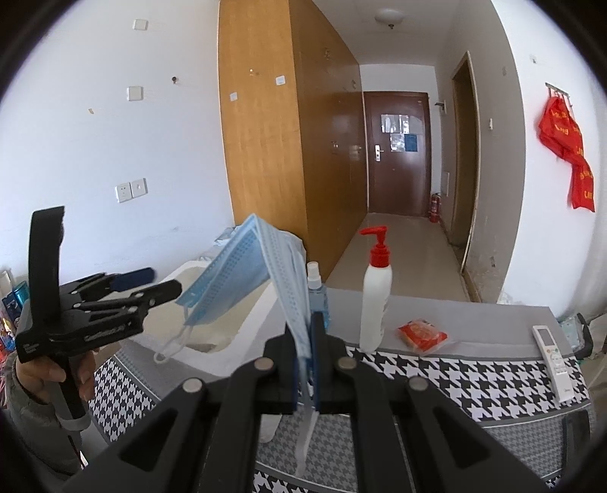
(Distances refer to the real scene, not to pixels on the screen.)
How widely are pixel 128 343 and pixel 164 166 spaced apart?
119.3 centimetres

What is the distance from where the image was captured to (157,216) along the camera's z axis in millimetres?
1061

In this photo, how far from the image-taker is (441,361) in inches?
11.74

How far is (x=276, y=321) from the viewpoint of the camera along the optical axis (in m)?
0.23

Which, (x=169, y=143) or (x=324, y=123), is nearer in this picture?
(x=169, y=143)

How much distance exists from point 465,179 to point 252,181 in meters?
2.20

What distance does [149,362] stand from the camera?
18.1 cm

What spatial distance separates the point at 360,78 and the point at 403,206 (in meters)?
2.19

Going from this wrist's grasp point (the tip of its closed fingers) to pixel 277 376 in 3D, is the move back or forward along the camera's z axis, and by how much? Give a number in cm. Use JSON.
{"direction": "back", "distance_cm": 5.5}

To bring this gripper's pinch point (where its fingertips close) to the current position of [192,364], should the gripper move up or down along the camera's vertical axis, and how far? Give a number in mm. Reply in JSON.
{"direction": "down", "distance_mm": 45}

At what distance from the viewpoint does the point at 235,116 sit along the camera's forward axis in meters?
1.29

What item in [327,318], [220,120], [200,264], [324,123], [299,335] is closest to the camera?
[299,335]

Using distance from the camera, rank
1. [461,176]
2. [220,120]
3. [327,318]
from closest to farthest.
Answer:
[327,318] < [220,120] < [461,176]

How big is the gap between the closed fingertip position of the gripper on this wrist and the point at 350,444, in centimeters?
21.0

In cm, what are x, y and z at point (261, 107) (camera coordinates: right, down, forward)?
(-26.1, -93.1, 120.7)

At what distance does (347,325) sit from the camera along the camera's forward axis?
0.41 metres

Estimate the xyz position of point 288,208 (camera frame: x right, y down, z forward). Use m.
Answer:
(-0.102, -0.320, 1.459)

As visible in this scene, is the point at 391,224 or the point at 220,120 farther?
the point at 391,224

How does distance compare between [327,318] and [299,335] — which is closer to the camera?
[299,335]

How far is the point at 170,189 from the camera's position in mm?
1107

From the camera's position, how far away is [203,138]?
1.24 metres

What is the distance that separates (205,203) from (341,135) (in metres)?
1.40

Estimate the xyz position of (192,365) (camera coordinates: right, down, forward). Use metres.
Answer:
(-0.086, 0.082, 0.149)

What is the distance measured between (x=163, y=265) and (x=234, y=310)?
1063 mm

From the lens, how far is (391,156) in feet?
10.47

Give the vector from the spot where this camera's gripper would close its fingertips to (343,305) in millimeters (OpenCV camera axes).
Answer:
(80, 61, 334)

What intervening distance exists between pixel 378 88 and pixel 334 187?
236.1cm
